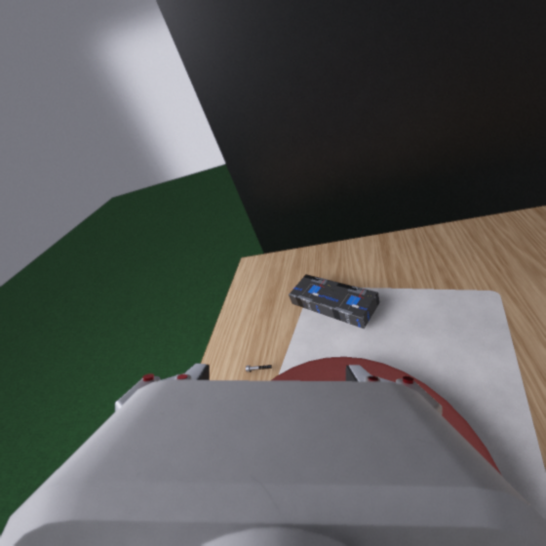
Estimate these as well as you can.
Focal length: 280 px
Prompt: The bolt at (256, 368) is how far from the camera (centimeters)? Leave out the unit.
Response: 35.5

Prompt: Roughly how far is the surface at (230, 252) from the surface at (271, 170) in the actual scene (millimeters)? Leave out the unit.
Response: 1882

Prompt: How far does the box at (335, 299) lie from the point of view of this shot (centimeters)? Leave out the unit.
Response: 37.8

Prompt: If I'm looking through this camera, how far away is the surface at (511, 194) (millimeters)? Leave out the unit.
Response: 545

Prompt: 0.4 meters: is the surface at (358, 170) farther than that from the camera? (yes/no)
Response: Yes

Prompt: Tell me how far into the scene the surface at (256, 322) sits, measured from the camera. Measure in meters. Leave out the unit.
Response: 0.426

